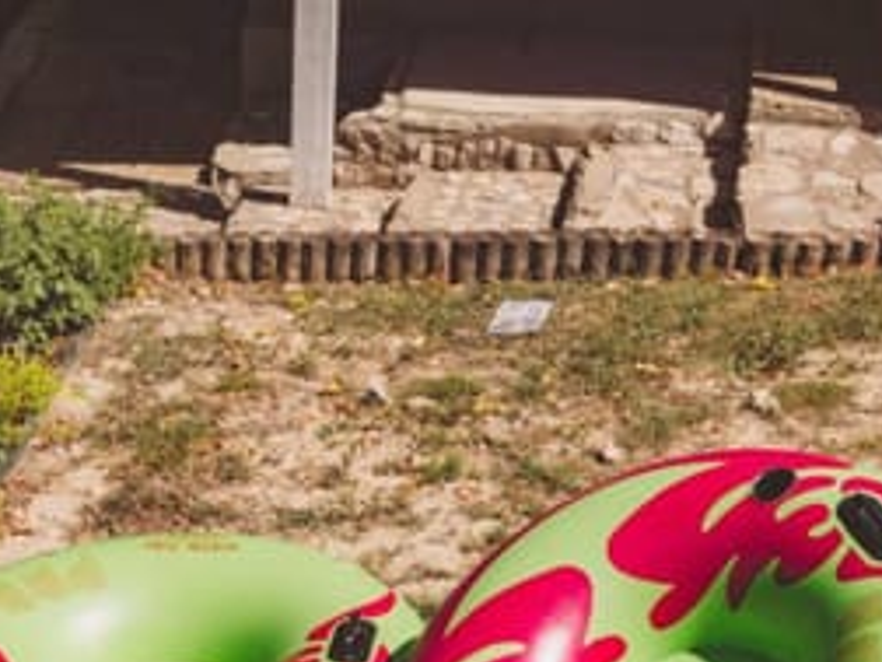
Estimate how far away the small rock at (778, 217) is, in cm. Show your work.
Endpoints: (742, 214), (823, 214)
Real size ~ 38.1 cm
Apparent size = 823 - 742 = 81 px
Focal length ~ 2380 px
Distance = focal length * real size / apparent size = 2380 * 38.1 / 81 = 1119.5 cm
